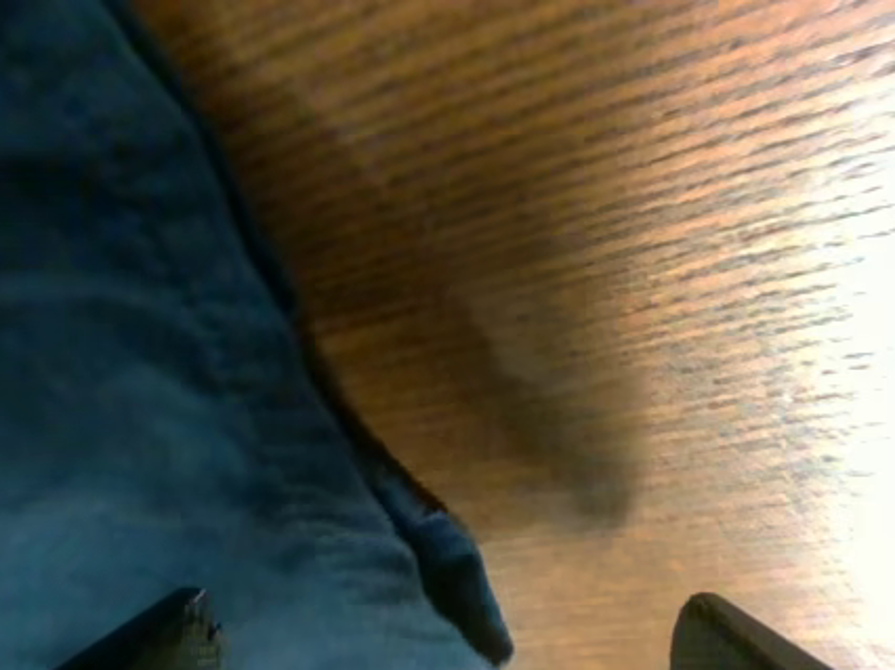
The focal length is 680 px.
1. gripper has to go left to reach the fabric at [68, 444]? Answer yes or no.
yes
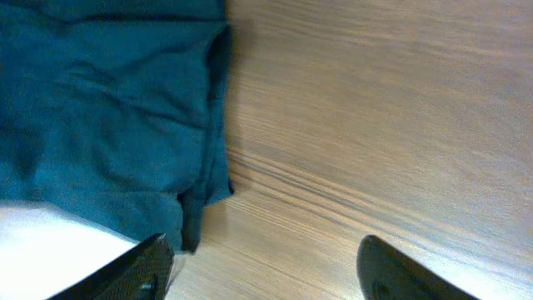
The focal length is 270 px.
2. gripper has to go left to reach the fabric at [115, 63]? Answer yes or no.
yes
